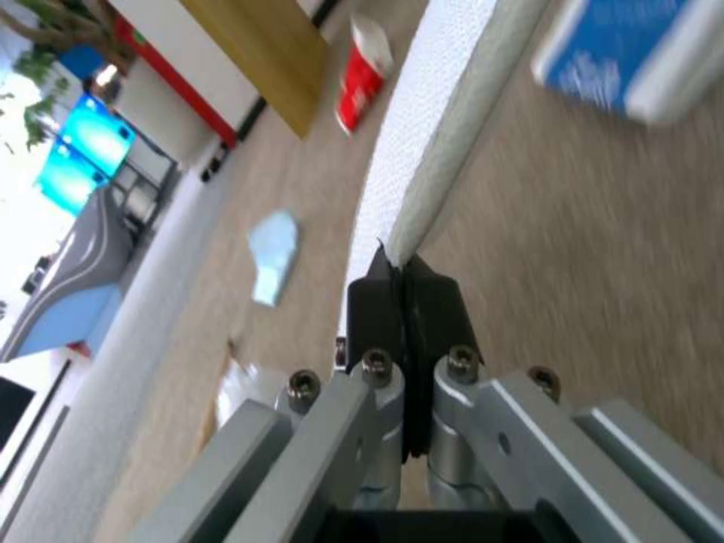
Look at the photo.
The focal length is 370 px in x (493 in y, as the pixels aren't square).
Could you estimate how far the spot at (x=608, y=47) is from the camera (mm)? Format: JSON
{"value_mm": 230}
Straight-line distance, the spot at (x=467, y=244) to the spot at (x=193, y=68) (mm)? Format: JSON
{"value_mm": 1417}
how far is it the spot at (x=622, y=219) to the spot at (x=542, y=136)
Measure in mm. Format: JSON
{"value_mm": 91}
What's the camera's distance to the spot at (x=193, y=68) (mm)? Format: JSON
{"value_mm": 1368}
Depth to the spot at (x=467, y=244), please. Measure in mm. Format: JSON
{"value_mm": 286}
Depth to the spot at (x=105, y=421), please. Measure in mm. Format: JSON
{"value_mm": 1215}
